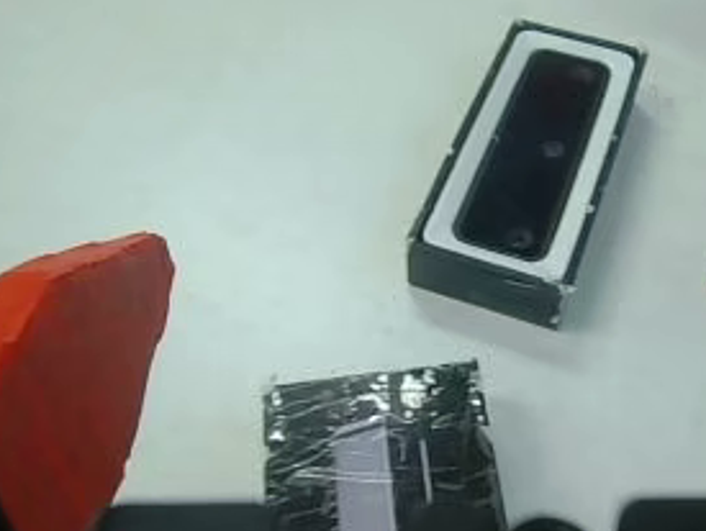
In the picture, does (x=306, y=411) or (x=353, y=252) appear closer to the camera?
(x=306, y=411)

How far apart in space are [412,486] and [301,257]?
0.098m

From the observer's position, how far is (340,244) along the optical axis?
0.824ft

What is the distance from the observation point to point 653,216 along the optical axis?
9.68 inches

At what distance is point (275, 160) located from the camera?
0.275 metres

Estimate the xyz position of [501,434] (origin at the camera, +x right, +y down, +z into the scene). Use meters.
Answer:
(0.041, 0.046, 0.206)

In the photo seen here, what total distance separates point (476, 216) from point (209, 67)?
132mm

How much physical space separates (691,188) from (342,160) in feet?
0.391

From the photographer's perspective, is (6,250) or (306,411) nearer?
(306,411)

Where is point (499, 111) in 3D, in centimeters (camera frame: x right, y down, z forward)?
(4.8, -5.0, 25.2)

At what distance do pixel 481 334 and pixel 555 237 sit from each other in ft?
0.118

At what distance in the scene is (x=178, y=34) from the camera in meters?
0.316

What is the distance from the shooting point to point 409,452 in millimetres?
177

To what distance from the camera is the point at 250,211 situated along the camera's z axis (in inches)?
10.31

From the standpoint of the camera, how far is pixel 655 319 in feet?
0.733

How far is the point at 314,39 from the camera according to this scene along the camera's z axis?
1.015 ft

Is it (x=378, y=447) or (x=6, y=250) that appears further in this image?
(x=6, y=250)

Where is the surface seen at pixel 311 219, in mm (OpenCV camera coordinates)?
(-13, -15, 258)

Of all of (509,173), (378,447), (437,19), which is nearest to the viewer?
(378,447)

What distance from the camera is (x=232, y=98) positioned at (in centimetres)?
29.4

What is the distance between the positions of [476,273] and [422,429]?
0.186 feet

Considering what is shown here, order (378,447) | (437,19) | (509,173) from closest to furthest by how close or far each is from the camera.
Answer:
(378,447) < (509,173) < (437,19)

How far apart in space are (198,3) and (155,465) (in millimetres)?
194
